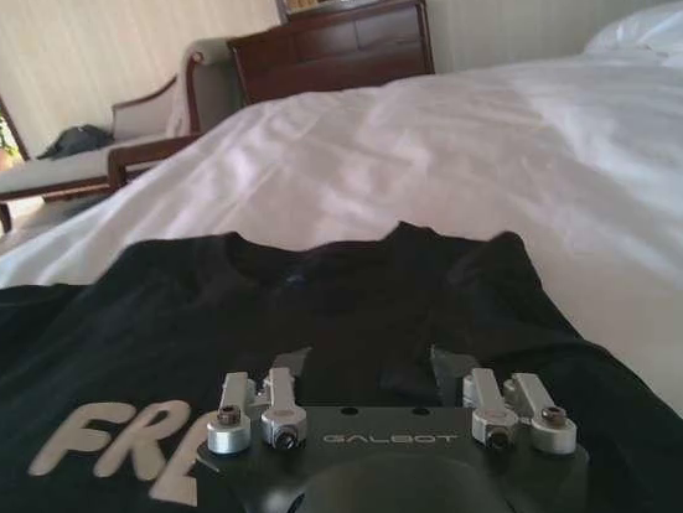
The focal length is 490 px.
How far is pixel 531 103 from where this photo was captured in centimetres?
77.2

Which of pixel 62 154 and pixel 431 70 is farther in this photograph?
pixel 62 154

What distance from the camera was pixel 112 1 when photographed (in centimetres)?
332.7

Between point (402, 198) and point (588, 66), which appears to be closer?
point (402, 198)

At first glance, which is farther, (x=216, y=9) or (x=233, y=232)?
(x=216, y=9)

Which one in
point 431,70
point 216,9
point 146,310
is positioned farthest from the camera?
point 216,9

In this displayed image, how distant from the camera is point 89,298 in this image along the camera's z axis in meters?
0.417

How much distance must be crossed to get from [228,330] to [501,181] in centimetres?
30.5

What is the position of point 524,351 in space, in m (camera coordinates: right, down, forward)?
(0.085, 0.044, 0.221)

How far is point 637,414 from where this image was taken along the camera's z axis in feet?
0.616

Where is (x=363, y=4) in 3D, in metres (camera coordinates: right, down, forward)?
(0.142, -1.584, 3.015)

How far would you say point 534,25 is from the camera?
2.973 metres

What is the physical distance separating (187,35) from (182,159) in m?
2.823

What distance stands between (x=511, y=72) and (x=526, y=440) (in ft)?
3.806

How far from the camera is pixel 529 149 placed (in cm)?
55.4

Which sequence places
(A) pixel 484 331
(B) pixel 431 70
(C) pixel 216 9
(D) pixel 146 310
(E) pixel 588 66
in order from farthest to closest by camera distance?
(C) pixel 216 9
(B) pixel 431 70
(E) pixel 588 66
(D) pixel 146 310
(A) pixel 484 331

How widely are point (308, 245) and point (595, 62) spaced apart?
0.922m

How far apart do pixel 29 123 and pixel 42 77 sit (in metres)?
0.407

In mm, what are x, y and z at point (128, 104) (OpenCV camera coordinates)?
(-1553, -1110, 3542)

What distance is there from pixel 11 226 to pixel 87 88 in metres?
1.145

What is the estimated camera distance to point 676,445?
0.179 m

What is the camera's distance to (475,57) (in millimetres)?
3110

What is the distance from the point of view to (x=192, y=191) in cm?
70.4
